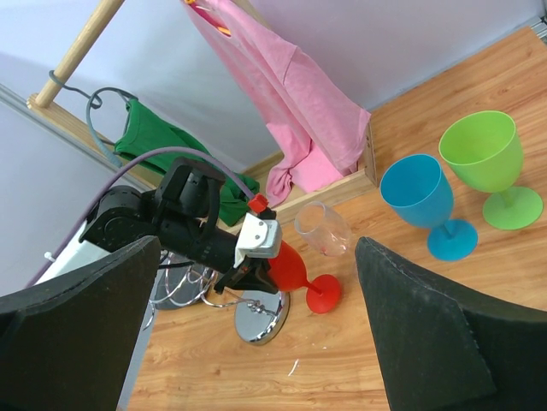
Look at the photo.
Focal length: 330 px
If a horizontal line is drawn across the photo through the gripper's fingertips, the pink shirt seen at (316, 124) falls above it.
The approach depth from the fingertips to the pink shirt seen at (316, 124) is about 35cm.
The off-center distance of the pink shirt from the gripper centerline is 8cm to the right.
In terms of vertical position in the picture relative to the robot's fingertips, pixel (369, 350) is further down.
